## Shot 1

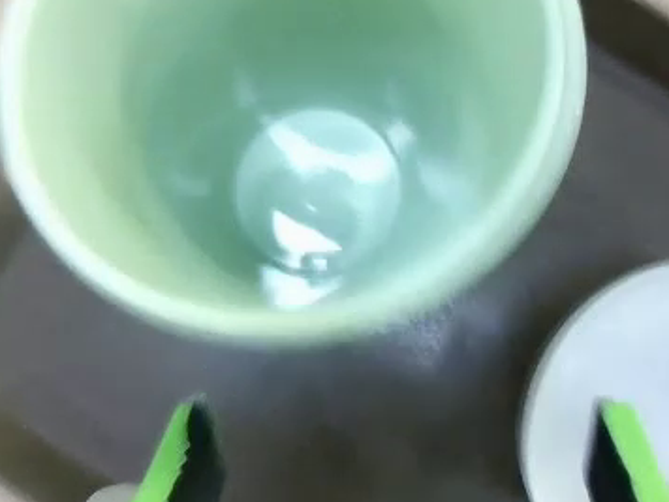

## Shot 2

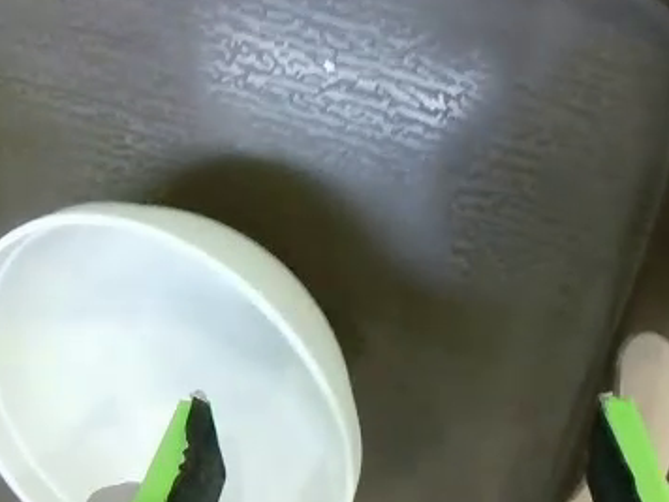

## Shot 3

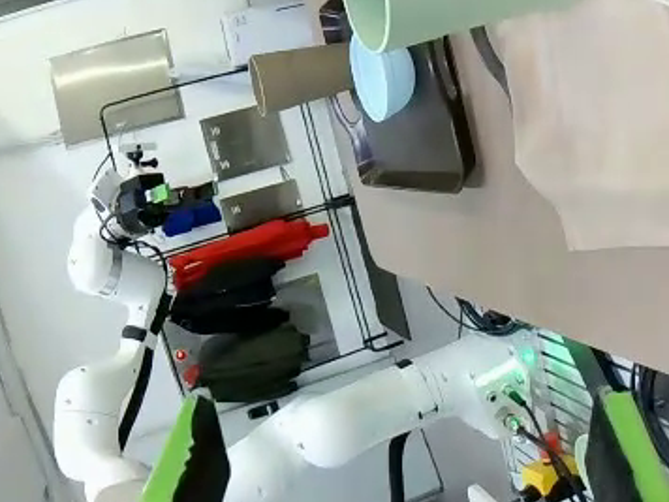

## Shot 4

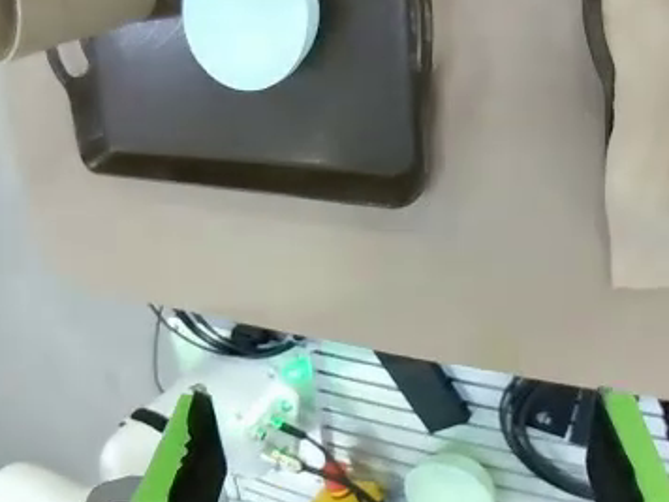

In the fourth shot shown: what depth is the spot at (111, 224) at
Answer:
around 74.1 cm
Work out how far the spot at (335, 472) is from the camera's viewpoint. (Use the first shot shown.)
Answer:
around 25.1 cm
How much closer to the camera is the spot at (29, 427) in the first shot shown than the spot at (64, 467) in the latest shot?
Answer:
283.4 cm
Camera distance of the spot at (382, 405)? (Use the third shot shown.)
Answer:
around 102.4 cm
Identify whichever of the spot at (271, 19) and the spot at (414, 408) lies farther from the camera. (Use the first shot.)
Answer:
the spot at (414, 408)
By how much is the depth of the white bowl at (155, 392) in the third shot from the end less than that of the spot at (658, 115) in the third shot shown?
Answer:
21.0 cm
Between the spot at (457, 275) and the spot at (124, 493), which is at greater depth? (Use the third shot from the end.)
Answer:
the spot at (457, 275)
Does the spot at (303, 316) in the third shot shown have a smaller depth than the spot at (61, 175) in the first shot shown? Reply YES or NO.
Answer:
NO
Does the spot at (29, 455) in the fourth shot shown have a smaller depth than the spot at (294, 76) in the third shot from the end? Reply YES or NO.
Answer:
NO
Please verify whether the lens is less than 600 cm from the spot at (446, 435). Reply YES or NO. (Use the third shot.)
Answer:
YES
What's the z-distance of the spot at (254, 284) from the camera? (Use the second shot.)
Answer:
around 12.7 cm
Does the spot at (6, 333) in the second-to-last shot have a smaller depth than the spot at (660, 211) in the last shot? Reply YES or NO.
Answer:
NO
